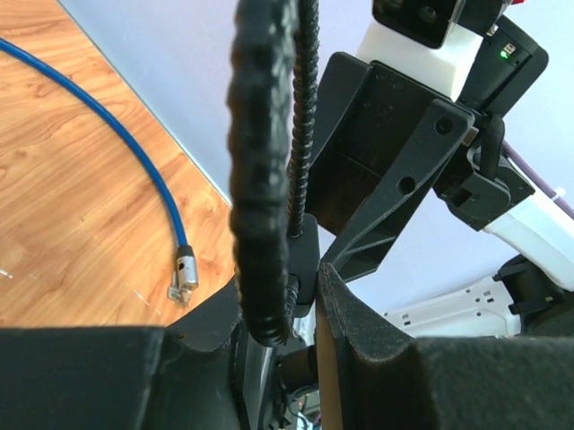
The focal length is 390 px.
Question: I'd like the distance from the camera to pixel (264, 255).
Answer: 6.2 cm.

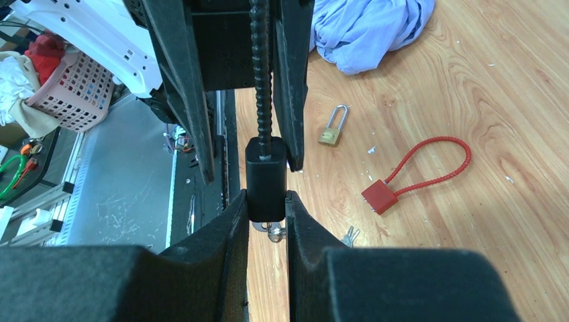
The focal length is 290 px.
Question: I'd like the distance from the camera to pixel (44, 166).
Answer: 100.7 cm.

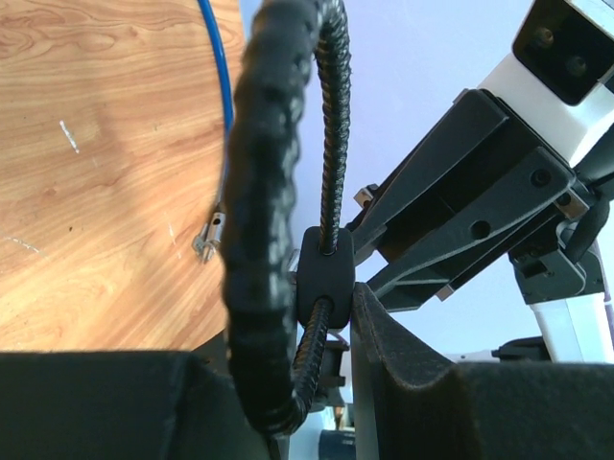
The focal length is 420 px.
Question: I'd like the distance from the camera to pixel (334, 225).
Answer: 12.3 cm.

